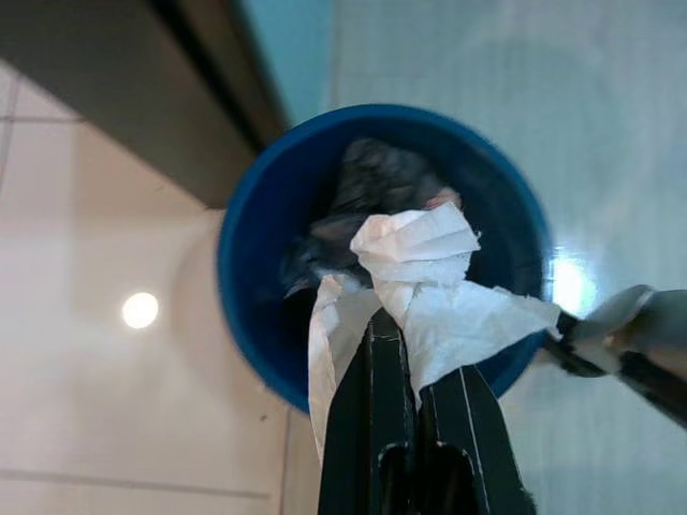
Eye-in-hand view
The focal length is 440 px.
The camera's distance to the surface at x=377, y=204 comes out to 46 cm.
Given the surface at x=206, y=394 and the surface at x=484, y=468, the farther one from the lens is the surface at x=206, y=394.
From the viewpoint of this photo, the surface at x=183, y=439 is 65 cm away.
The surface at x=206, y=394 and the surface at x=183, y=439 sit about 7 cm from each other.
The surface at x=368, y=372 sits 8 cm from the camera.
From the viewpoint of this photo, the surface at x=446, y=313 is 9 cm away.
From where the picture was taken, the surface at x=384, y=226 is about 10 cm away.
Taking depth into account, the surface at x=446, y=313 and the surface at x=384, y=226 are 3 cm apart.
